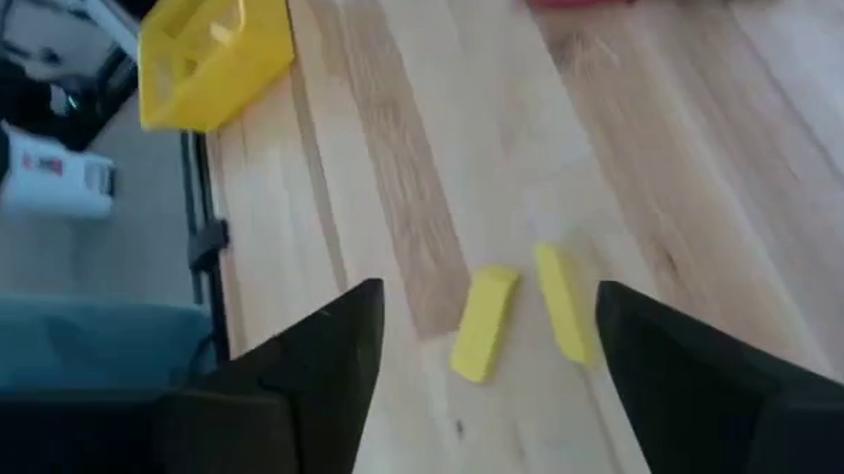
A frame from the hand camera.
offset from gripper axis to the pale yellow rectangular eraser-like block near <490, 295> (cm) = right: 1, down: 6
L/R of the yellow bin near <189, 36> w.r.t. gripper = left
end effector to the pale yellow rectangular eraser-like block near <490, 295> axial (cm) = 11
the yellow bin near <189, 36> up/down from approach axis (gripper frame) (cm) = up: 7
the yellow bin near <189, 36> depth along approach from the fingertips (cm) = 35
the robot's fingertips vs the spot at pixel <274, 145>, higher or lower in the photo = lower
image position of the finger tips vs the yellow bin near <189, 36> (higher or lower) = lower
